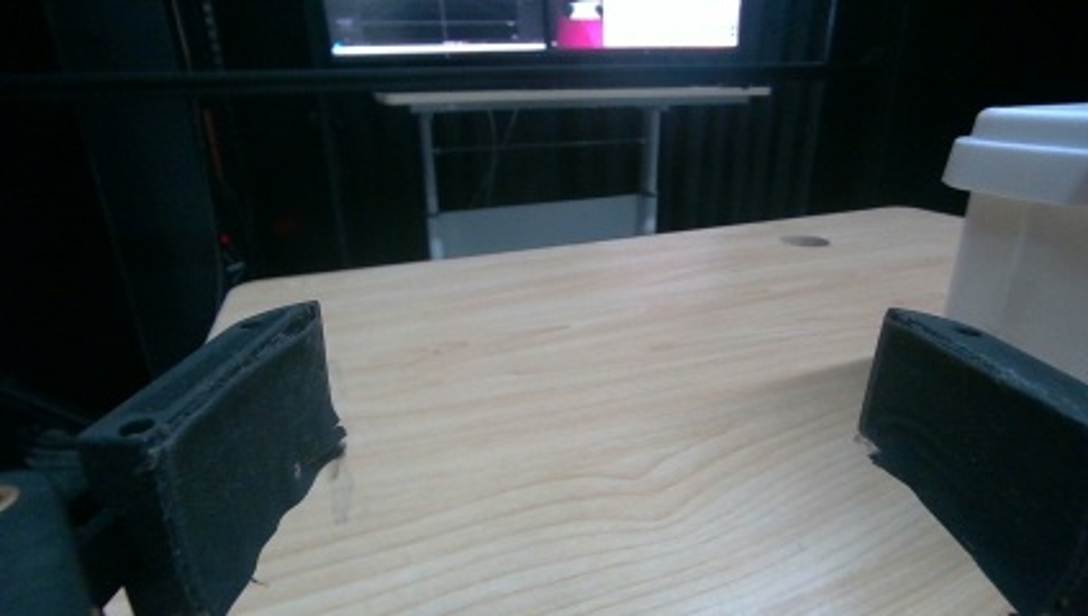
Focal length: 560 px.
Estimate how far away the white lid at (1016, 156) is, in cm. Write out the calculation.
Real size ≈ 3.4 cm
Endpoints: (1016, 109), (1016, 198)
Size in the image = 198 - 109 = 89 px
Distance from the camera = focal length · real size / size in the image = 560 · 3.4 / 89 = 21.4 cm
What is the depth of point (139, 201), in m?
1.308
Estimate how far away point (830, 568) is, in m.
0.192
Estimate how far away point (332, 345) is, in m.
0.373
